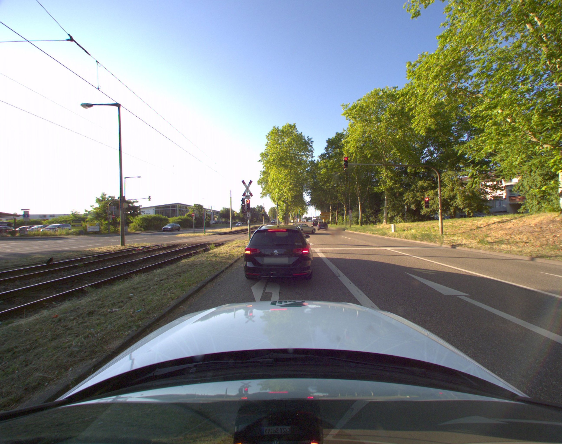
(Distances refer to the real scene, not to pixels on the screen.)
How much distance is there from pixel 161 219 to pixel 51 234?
20440 mm

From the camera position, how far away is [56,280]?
228 inches

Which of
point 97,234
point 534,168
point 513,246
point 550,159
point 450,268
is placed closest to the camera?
point 450,268

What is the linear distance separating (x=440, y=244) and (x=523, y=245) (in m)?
3.35

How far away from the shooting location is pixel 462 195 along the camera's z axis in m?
23.2

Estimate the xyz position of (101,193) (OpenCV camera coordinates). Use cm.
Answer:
(-3389, -503, 3882)

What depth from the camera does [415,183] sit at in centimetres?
2861

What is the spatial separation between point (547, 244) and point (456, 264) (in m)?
5.70

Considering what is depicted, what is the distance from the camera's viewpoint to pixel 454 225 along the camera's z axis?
663 inches

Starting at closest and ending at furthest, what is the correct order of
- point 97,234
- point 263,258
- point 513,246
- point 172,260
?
point 263,258
point 172,260
point 513,246
point 97,234

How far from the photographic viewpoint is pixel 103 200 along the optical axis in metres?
38.5

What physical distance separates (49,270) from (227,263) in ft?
22.3

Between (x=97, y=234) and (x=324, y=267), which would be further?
(x=97, y=234)

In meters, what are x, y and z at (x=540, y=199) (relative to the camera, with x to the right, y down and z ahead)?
(20.02, -1.63, 16.49)

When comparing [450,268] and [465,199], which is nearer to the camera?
[450,268]

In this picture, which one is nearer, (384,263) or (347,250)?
(384,263)

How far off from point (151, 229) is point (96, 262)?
45.2 metres

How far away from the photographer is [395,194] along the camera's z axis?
34.9m

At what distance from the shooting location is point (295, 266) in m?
4.81

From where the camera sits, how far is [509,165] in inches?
588

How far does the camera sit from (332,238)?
18.2 metres

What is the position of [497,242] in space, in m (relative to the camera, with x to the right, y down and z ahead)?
(10.95, 1.09, 10.84)

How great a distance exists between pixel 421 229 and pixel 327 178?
101 feet
